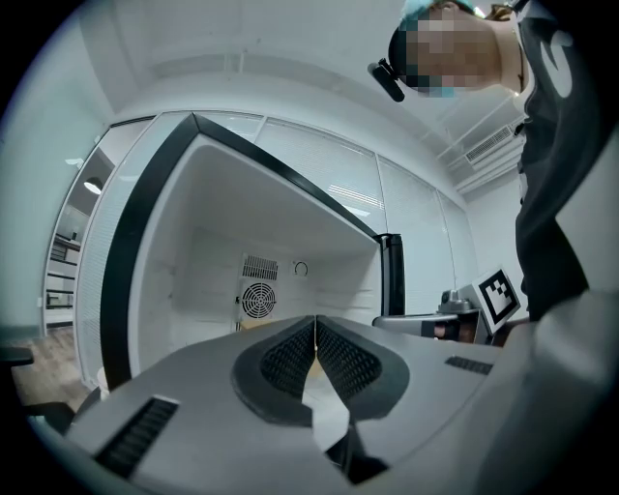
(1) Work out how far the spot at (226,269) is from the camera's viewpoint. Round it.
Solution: ~28cm
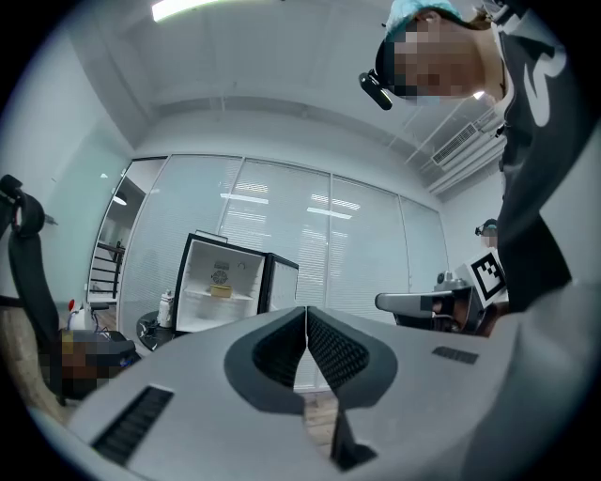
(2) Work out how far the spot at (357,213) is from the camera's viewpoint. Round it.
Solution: ~159cm
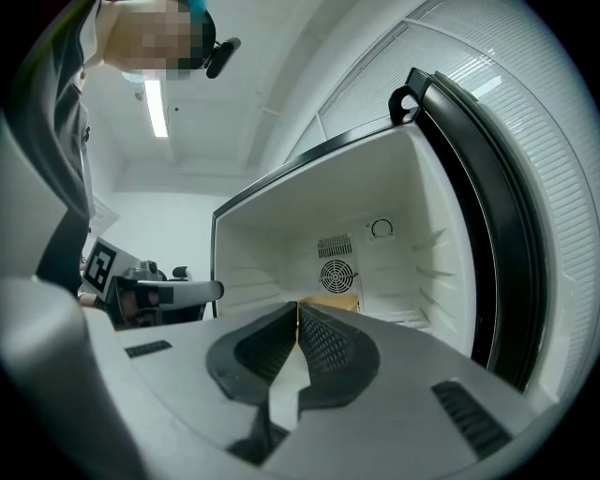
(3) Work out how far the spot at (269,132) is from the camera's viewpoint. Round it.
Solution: ~222cm
